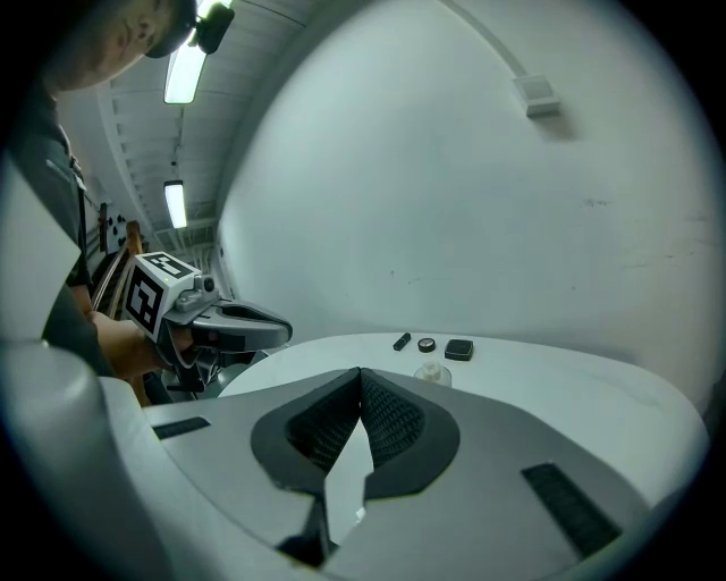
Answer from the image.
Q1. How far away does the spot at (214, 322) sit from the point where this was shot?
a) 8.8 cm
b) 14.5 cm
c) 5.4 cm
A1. b) 14.5 cm

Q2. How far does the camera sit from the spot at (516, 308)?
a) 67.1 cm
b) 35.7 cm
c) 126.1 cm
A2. b) 35.7 cm

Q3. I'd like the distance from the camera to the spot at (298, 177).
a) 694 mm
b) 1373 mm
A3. a) 694 mm

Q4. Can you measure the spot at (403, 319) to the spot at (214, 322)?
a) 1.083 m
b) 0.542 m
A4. b) 0.542 m

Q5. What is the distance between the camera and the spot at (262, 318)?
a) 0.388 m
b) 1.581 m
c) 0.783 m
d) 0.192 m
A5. d) 0.192 m

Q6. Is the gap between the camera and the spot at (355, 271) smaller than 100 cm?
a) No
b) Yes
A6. b) Yes

